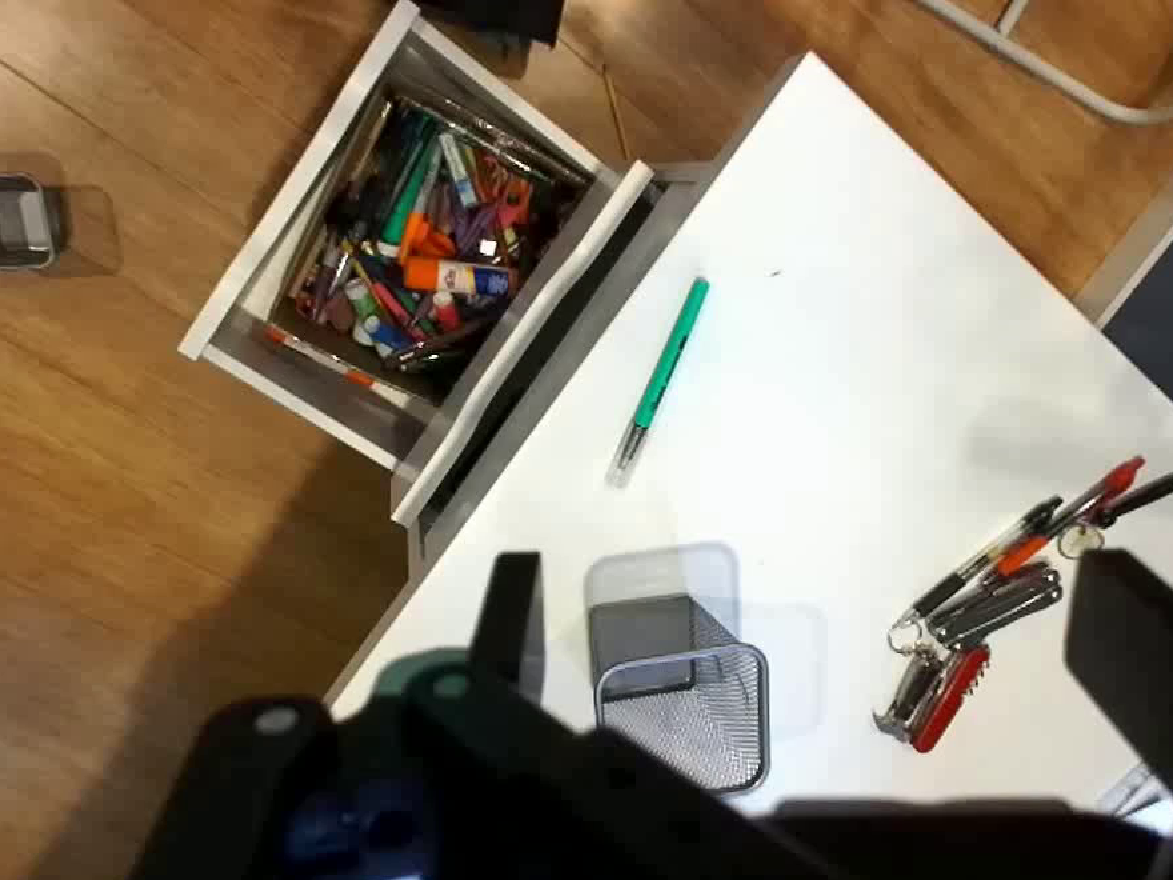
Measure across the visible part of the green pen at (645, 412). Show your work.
Actual size: about 13.5 cm
Edge pixels: (613, 484), (705, 280)
Size in pixels = sqrt((705 - 613)^2 + (484 - 280)^2) = 224 px
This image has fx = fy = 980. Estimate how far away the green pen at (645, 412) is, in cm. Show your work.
Depth = focal length * actual size / size in pixels = 980 * 13.5 / 224 = 59.1 cm
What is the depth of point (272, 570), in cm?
132.8
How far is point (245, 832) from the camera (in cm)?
9.2
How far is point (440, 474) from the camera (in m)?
0.74
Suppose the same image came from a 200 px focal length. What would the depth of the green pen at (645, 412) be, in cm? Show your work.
Depth = focal length * actual size / size in pixels = 200 * 13.5 / 224 = 12.1 cm
